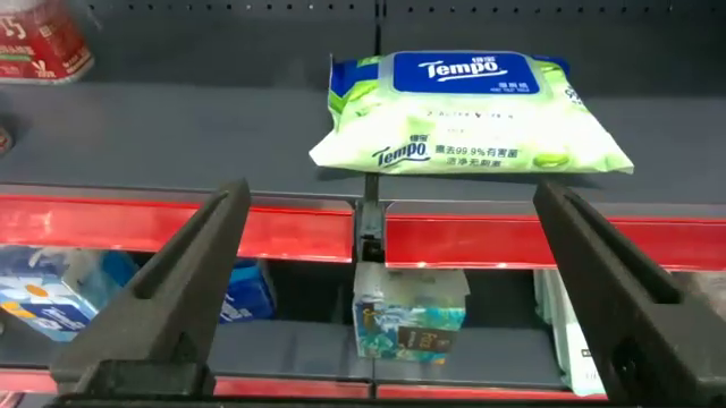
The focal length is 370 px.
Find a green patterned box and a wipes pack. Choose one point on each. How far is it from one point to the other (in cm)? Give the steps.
Green patterned box: at (411, 320), depth ≈ 45.6 cm
Wipes pack: at (471, 108), depth ≈ 23.4 cm
Difference across the image ≈ 20.6 cm
Depth difference = 45.6 − 23.4 = 22.2 cm
Straight-line distance = √(difference across the image² + depth difference²) = √(20.6² + 22.2²) = 30.3 cm
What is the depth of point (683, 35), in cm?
39.4
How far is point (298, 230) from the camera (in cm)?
25.6
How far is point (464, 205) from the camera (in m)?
0.250
